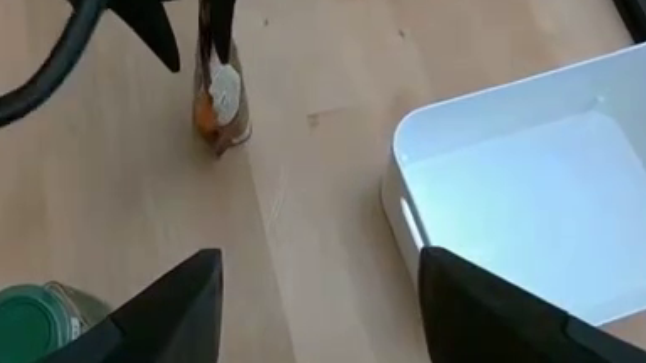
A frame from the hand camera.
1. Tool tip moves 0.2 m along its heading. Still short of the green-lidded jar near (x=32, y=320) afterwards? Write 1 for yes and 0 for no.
0
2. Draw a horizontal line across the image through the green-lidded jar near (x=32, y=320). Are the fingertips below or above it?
The fingertips appear above the green-lidded jar near (x=32, y=320) in the image.
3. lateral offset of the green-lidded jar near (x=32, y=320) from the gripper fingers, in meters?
Maybe 0.115 m to the left.
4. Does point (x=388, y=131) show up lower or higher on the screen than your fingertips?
In the image, point (x=388, y=131) appears higher than the fingertips.
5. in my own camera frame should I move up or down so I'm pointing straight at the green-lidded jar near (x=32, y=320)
Down, in its own frame.
